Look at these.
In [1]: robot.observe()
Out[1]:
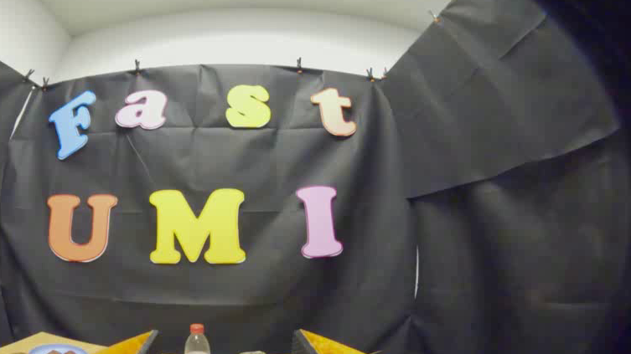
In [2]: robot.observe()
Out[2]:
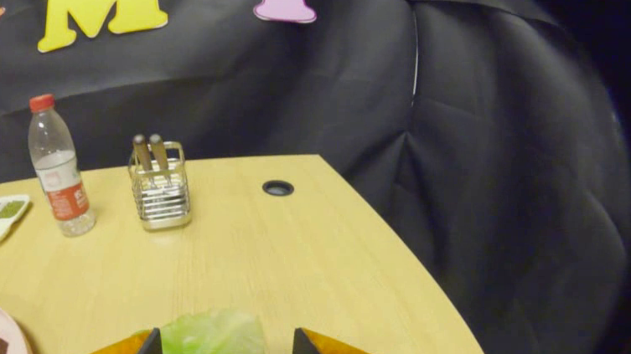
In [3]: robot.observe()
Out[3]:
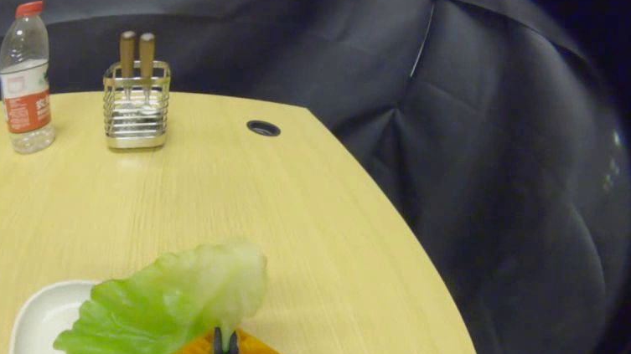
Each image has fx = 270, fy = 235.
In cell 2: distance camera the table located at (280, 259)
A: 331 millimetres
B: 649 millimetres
A

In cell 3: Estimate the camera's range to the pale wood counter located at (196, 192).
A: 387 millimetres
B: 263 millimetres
B

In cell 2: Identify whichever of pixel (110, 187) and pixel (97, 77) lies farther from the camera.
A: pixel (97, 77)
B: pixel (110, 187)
A

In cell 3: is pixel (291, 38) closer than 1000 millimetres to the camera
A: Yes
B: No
A

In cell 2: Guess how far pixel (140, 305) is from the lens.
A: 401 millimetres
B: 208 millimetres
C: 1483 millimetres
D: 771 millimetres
B

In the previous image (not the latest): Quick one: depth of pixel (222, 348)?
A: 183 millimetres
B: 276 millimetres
A

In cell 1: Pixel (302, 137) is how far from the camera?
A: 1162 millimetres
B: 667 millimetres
A

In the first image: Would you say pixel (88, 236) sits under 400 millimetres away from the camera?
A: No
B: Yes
A

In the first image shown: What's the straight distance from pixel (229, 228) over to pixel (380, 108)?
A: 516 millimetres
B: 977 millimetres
B

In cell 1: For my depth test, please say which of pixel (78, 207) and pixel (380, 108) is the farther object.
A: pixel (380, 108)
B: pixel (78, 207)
A

